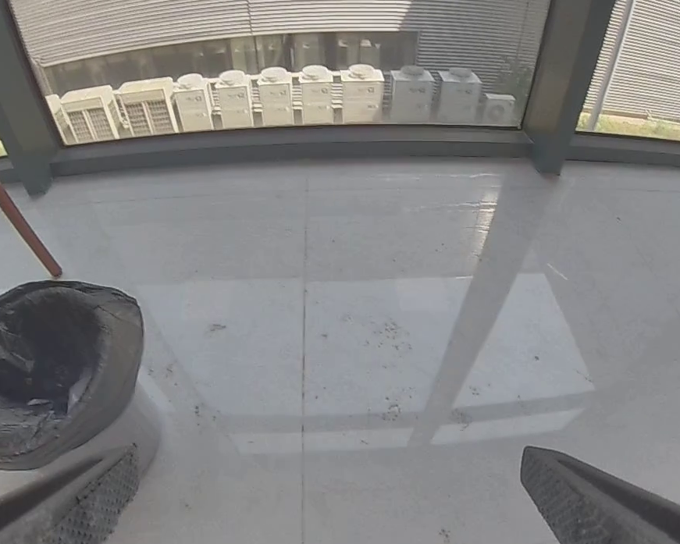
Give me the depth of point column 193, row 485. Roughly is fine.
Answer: 21 inches
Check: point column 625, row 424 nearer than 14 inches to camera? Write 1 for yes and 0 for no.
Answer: 0
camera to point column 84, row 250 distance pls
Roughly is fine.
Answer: 34 inches
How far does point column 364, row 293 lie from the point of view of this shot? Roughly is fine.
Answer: 30 inches
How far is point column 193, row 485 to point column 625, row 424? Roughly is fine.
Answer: 27 inches
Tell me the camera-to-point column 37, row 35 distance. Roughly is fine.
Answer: 33 inches
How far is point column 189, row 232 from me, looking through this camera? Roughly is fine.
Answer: 35 inches
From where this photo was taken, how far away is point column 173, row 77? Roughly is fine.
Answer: 38 inches
